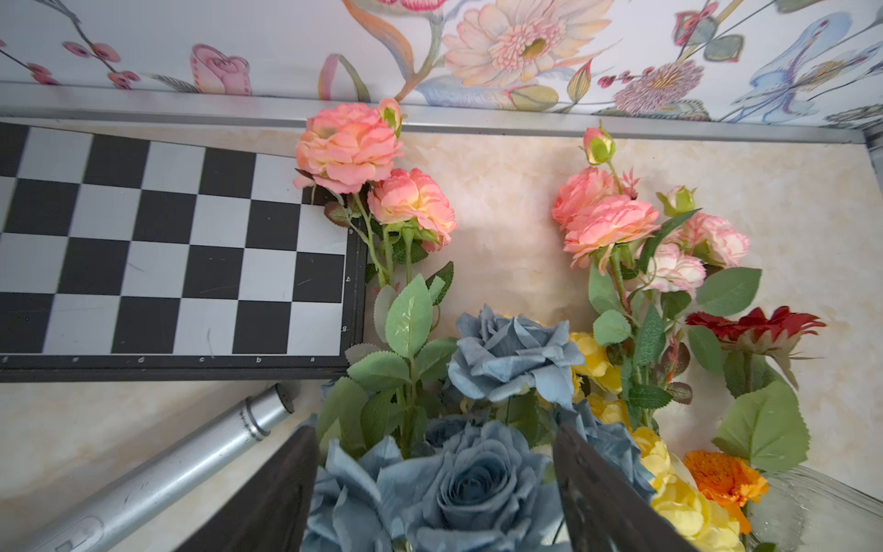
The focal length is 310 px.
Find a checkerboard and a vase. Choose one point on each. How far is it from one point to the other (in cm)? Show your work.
Checkerboard: pixel (176, 269), depth ≈ 21.5 cm
Vase: pixel (801, 524), depth ≈ 30.5 cm
Difference across the image ≈ 59.0 cm
Depth difference = 30.5 - 21.5 = 9.0 cm
Straight-line distance = √(difference across the image² + depth difference²) = √(59.0² + 9.0²) = 59.7 cm
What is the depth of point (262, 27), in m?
0.24
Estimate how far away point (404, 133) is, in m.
0.31
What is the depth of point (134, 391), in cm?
22.9
